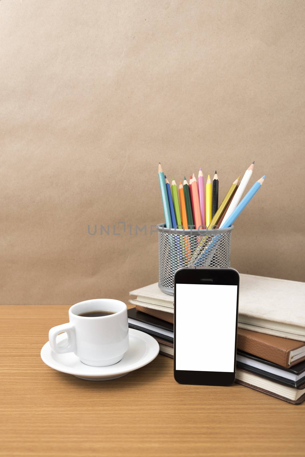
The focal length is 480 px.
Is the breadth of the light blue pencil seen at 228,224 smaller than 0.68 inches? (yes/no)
Yes.
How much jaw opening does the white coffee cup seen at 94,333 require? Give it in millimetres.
Approximately 66 millimetres.
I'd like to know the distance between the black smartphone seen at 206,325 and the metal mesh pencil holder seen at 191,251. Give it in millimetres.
Approximately 96 millimetres.
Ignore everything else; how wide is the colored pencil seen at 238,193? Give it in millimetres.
Approximately 7 millimetres.
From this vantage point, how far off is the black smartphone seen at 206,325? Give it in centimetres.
Approximately 46.5 centimetres.
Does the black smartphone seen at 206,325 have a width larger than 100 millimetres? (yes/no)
No.
